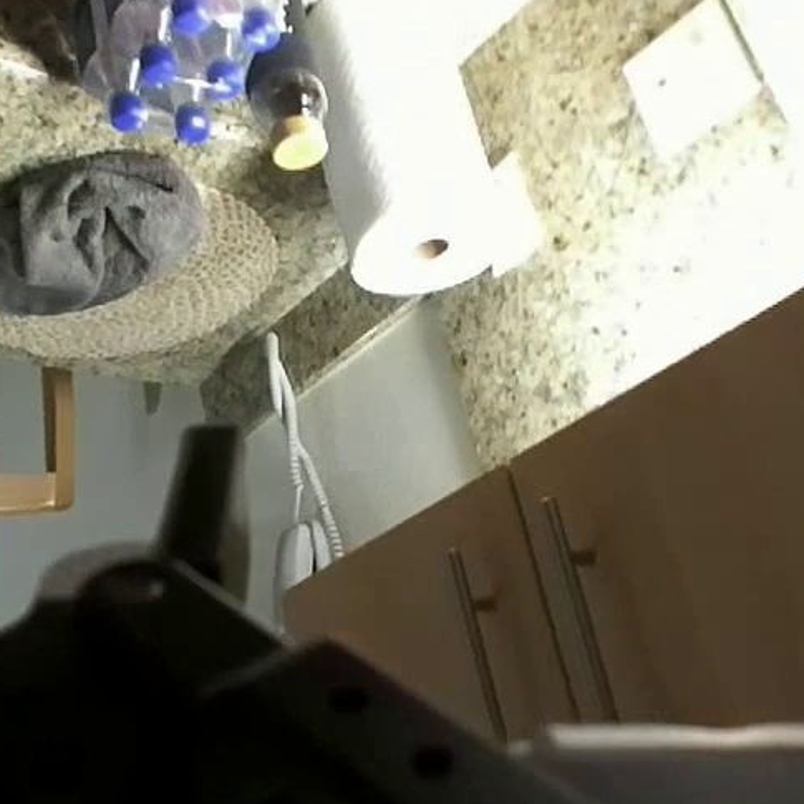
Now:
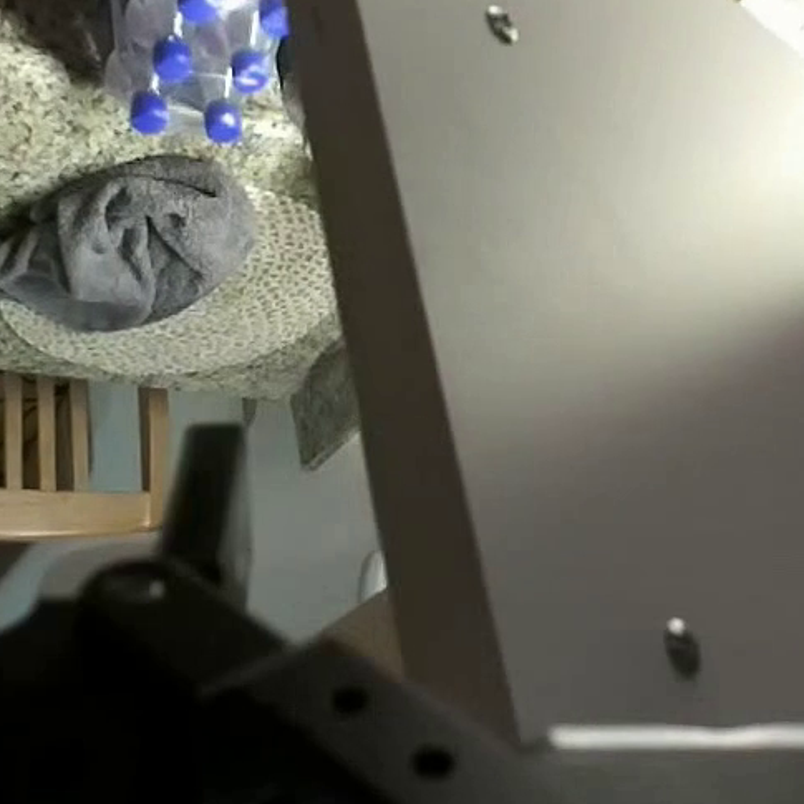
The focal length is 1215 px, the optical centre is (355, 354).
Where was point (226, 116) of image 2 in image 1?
[195, 119]
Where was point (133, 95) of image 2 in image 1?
[112, 95]
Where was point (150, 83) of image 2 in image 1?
[129, 85]
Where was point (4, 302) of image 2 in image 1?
out of view
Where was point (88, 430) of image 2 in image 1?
out of view
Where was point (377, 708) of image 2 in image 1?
on the gripper
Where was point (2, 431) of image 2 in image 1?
out of view
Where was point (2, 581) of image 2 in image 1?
out of view
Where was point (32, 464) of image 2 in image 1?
out of view
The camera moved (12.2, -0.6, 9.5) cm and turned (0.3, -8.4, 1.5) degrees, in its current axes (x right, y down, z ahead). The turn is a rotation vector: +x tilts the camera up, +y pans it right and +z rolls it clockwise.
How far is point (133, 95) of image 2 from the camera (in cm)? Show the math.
Same point in image 1: (112, 95)
Lens distortion: small
Without the rotation = (112, 95) rotated by (-0.3, 8.4, -1.5) degrees = (287, 110)
Shift in x = 287 - 133 = 154 px
Pixels from centre = 287 - 355 = -68 px
Depth = (focal length * move right - pixels from centre * move ahead) / shift = (1215 * 12.2 - (-68) * 9.5) / 154 = (14823 - (-646)) / 154 = 15469 / 154 = 100.4 cm
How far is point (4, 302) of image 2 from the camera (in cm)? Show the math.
Same point in image 1: out of view, so can't triangulate
Depth ~ 130.5 cm
